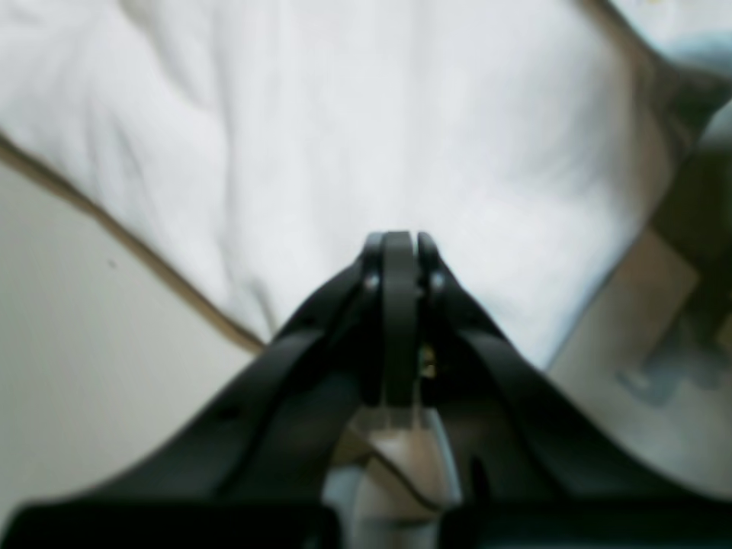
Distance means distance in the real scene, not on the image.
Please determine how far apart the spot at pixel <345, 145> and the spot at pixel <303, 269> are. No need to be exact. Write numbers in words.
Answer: Two inches.
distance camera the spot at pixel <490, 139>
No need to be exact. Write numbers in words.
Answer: Six inches.
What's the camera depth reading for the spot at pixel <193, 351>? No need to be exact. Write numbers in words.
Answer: Six inches.
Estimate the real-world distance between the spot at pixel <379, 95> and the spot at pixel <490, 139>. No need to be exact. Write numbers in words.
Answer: Two inches.
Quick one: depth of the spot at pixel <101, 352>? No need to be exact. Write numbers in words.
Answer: Six inches.
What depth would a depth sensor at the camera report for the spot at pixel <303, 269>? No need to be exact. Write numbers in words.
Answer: Six inches.
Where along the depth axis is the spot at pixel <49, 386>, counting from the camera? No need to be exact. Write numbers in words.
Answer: Six inches.
